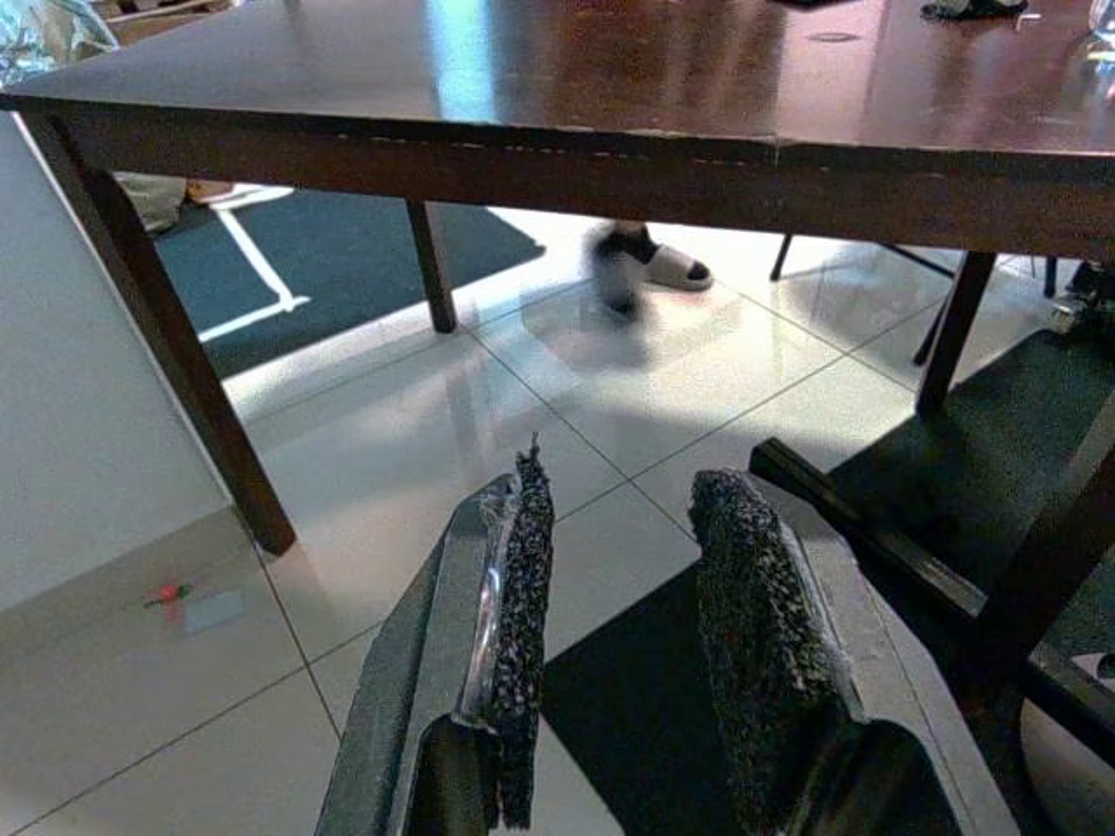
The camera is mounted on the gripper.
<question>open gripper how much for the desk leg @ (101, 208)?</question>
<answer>5.2 cm</answer>
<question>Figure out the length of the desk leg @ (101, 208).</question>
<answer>60.9 cm</answer>
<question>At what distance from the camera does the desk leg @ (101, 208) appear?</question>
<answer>71.7 cm</answer>
